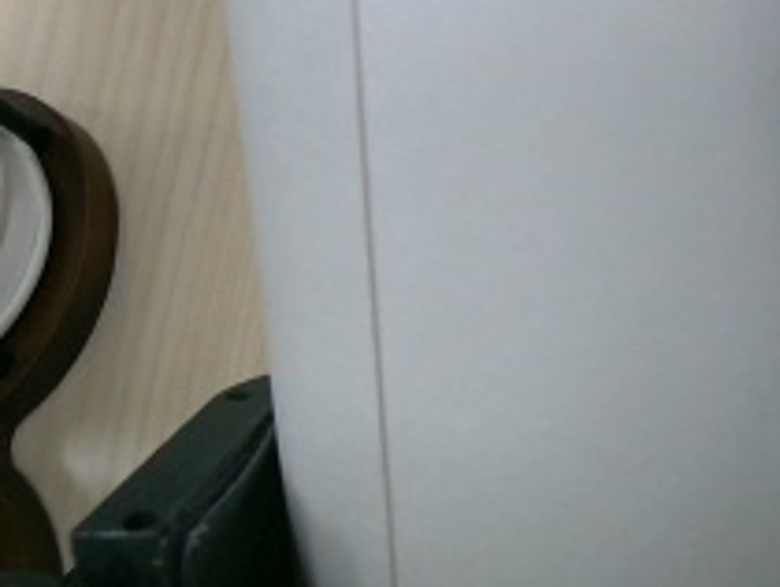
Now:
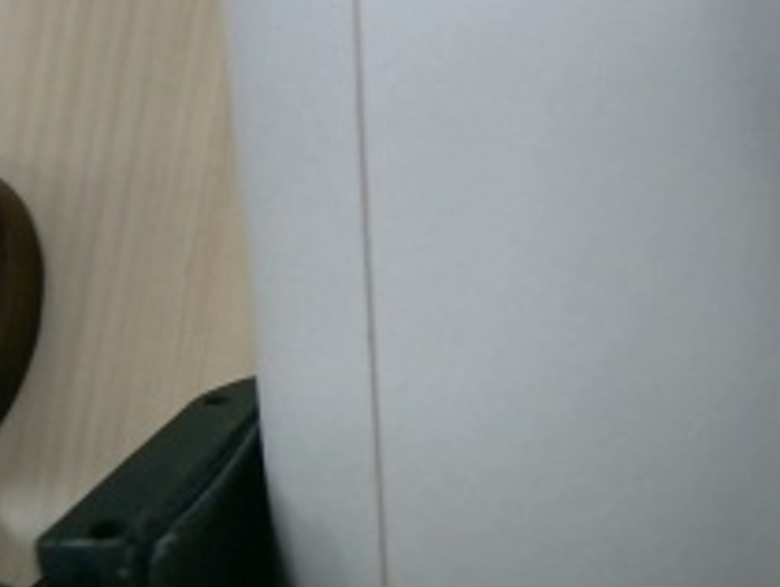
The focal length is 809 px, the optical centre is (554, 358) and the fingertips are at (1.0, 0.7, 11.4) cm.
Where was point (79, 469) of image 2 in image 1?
[146, 421]
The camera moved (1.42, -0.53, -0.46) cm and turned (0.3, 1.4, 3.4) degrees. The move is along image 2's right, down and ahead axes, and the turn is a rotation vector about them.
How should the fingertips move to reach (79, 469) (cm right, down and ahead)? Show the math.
Same point in image 1: (146, 421)
Lens distortion: small
Corrected for the turn = (146, 421) rotated by (-0.3, -1.4, -3.4) degrees = (125, 451)
Disparity in x = 125 − 79 = 46 px
Pixels from centre = 125 − 554 = -429 px
Depth = (focal length × move right − pixels from centre × move ahead) / disparity = (809 × 1.42 − (-429) × (-0.46)) / 46 = (1148.78 − 197.34) / 46 = 951.44 / 46 = 20.7 cm
Right of the camera = (x − centre x) × depth / focal length = (79 − 554) × 20.7 / 809 = -12.2 cm
Down from the camera = (y − centre y) × depth / focal length = (469 − 358) × 20.7 / 809 = 2.8 cm
From the fingertips = (right, down, depth) − fingertips = (-12.2, 2.8, 20.7) − (1.0, 0.7, 11.4) = (-13.2, 2.1, 9.3) cm
Between the fingers? no
